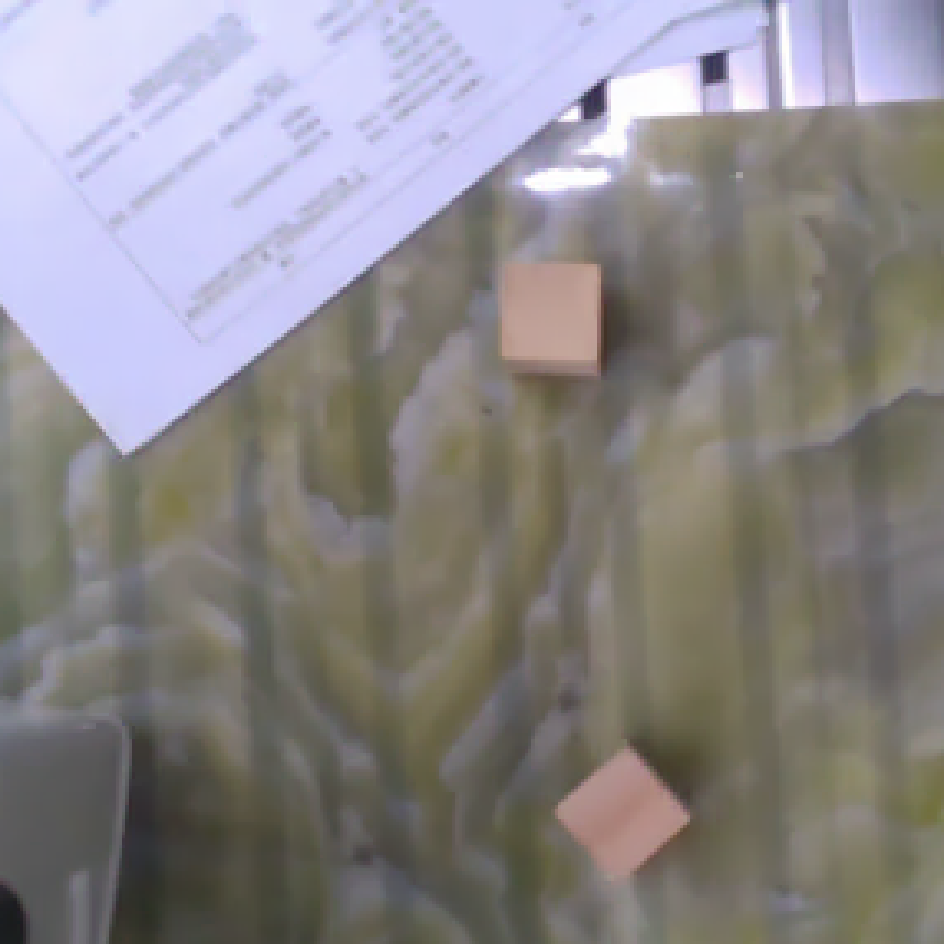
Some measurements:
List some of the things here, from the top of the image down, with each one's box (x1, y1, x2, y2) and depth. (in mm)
small wooden cube: [498, 261, 604, 376]; 448 mm
small wooden cube: [555, 746, 690, 881]; 444 mm

